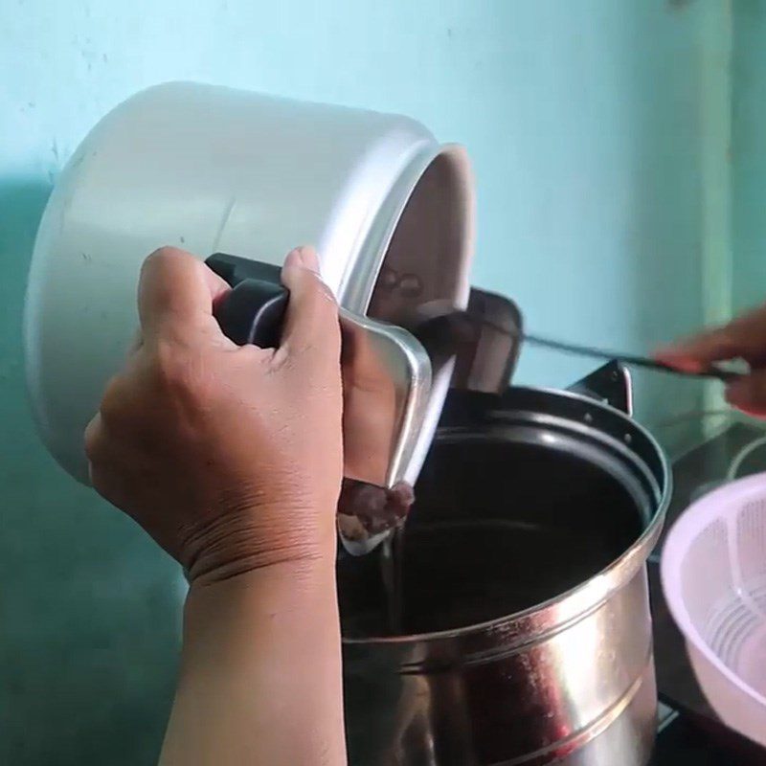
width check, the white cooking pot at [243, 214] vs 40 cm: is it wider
no
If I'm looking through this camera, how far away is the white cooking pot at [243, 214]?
62.6 cm
